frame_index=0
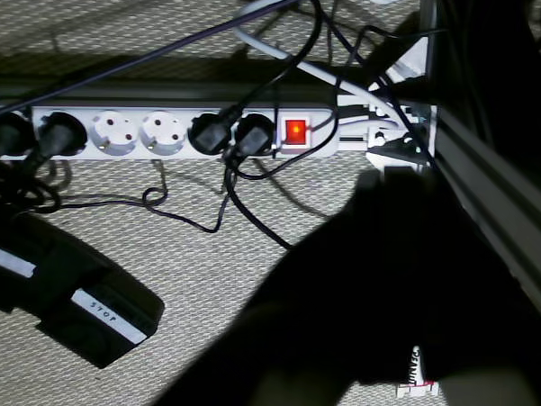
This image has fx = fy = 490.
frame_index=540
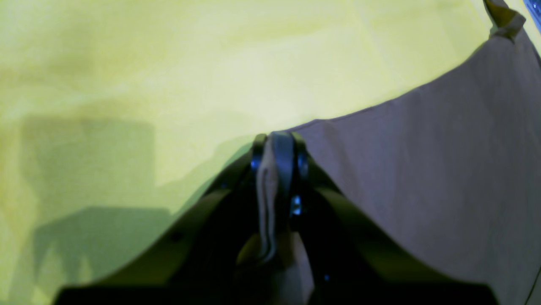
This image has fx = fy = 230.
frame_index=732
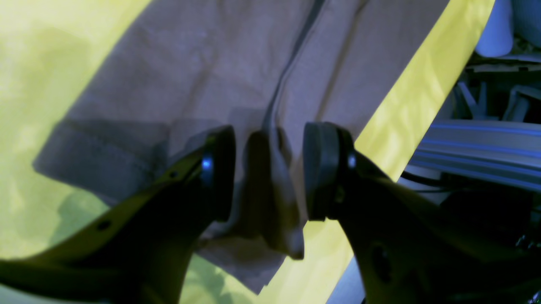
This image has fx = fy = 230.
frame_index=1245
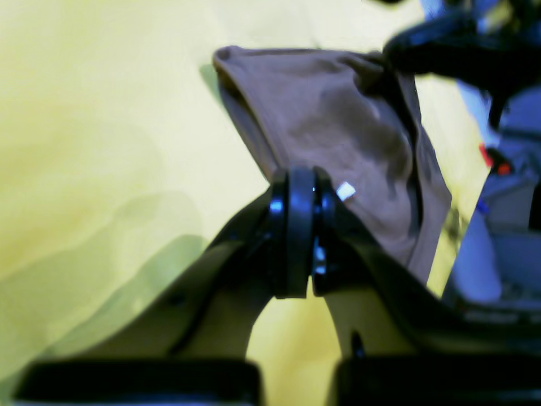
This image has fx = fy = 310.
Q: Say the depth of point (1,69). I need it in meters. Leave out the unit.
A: 0.139
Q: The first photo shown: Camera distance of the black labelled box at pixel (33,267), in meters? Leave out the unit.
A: 0.669
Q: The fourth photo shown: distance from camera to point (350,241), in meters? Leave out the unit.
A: 0.082
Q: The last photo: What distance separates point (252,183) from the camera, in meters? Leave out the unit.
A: 0.205
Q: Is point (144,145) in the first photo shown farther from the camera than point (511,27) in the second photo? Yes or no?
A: Yes
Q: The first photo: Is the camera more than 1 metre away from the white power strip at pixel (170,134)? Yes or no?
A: No
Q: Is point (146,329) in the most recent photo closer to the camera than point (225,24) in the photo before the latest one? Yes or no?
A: Yes
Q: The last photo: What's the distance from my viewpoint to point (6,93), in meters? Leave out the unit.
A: 0.138
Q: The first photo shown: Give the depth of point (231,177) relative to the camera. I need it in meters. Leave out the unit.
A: 0.658
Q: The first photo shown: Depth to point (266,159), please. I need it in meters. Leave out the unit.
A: 0.644
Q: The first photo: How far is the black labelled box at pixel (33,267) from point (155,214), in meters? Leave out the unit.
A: 0.148
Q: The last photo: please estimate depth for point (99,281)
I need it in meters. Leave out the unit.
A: 0.141
